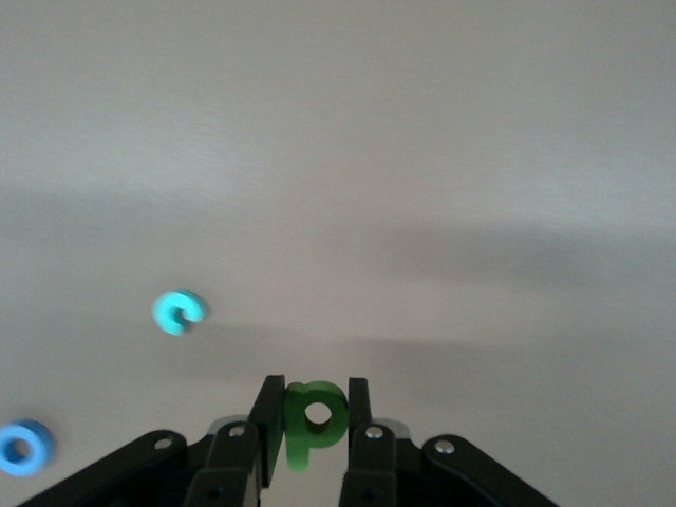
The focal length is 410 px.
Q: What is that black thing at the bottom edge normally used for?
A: Gripping and holding things
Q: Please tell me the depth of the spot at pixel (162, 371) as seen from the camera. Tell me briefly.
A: From where the picture was taken, the spot at pixel (162, 371) is about 24.1 cm away.
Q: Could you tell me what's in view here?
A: A black gripper with a green p-shaped piece between its fingers, a teal c-shaped piece and a blue ring on a plain pale surface.
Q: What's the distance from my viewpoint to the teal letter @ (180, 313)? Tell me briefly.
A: From the lens, the teal letter @ (180, 313) is about 23.6 cm away.
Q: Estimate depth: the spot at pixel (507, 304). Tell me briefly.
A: Relative to the camera, the spot at pixel (507, 304) sits at a depth of 23.1 cm.
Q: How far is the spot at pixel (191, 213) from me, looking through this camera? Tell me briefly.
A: The depth of the spot at pixel (191, 213) is 22.9 cm.
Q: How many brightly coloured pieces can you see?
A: Three
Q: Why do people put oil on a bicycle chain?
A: Oil cuts down friction and helps prevent rust, so the chain runs smoothly and lasts longer.
